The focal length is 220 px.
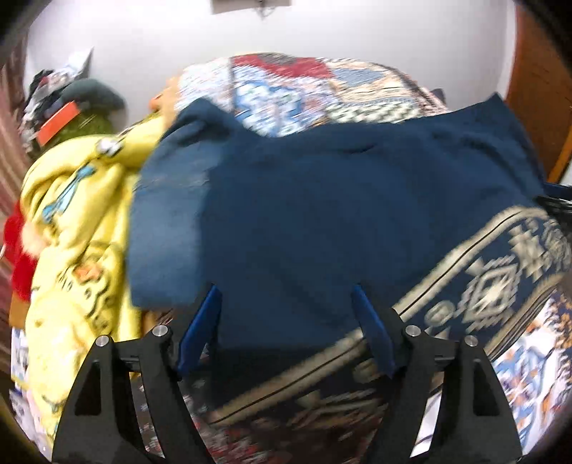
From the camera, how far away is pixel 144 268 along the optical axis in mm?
154

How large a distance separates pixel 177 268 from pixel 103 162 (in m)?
0.175

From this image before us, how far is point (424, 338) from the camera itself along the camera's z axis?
0.060m

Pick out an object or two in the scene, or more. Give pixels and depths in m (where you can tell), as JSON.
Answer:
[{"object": "large dark blue garment", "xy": [321, 196]}, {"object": "patchwork bedspread", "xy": [321, 82], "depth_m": 0.398}, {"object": "crumpled yellow garment", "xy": [72, 213]}]

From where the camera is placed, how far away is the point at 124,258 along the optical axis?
6.71 inches

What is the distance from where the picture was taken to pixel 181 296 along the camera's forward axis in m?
0.149

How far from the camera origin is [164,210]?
0.184 meters

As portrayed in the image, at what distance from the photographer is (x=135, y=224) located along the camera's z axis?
0.174 m

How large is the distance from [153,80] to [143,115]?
25.2 cm

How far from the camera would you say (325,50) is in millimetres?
911

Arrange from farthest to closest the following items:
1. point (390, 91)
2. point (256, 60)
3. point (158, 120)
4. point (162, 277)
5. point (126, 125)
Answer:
point (126, 125) > point (256, 60) > point (390, 91) > point (158, 120) > point (162, 277)

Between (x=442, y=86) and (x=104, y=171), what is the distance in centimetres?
186.0

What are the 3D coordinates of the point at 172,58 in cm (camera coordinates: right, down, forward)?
(-64.1, -95.9, 81.9)

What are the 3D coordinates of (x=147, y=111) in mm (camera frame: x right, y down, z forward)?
(-884, -746, 1031)

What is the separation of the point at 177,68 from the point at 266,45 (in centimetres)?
51.6

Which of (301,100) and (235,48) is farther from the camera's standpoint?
(235,48)

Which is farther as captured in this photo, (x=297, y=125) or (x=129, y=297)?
(x=297, y=125)

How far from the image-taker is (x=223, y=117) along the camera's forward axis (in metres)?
0.257
